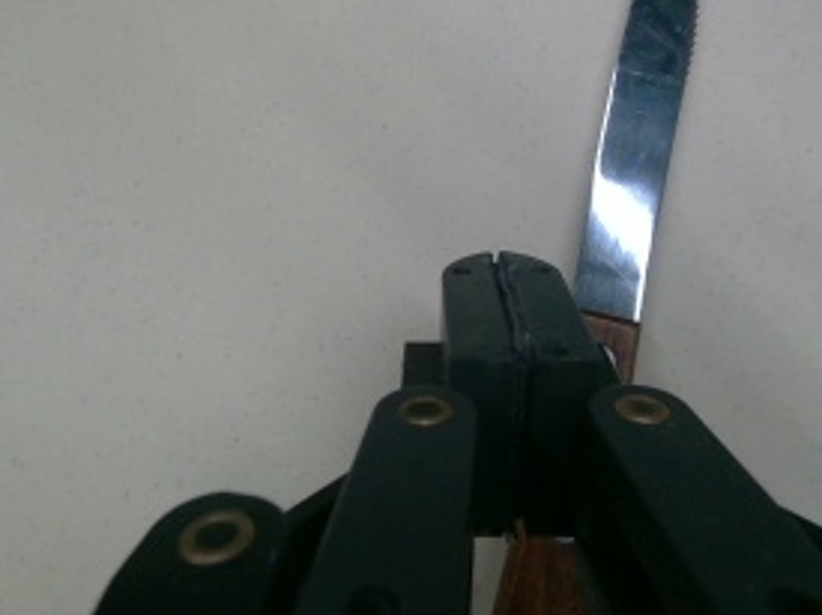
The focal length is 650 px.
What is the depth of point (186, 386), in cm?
12.8
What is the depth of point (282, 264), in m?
0.134
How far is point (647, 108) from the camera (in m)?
0.139
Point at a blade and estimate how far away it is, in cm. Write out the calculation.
Position in the image: (629, 162)
Endpoints: (608, 108), (672, 120)
Size in the image = √((672 - 608)² + (120 - 108)²) = 65 px
Real size ≈ 1.4 cm
Distance from the camera = focal length · real size / size in the image = 650 · 1.4 / 65 = 14.0 cm
